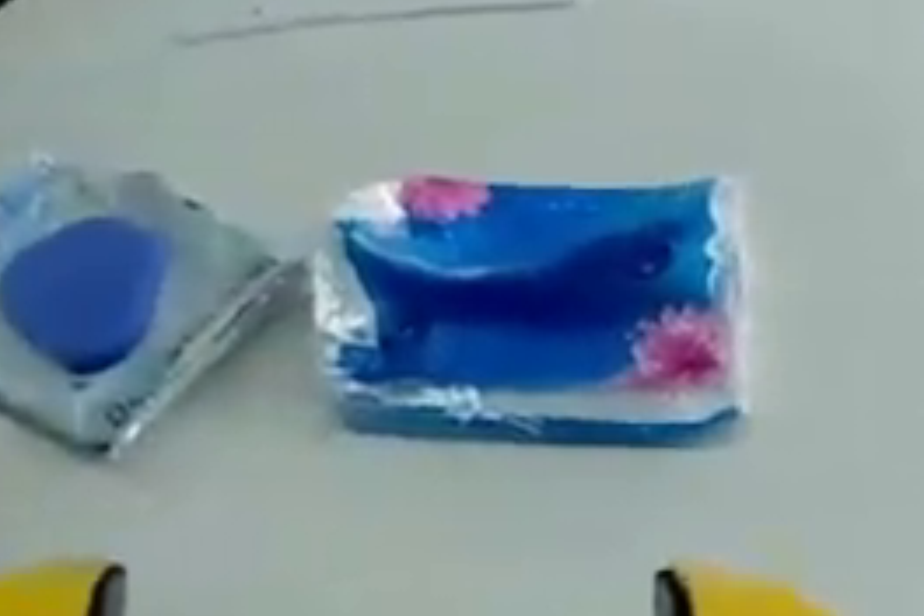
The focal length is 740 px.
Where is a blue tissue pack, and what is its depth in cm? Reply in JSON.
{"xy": [481, 306], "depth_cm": 23.9}
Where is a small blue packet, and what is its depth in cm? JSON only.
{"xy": [92, 369], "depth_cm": 28.1}
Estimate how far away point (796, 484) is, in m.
0.176
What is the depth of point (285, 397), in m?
0.251
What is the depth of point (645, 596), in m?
0.168
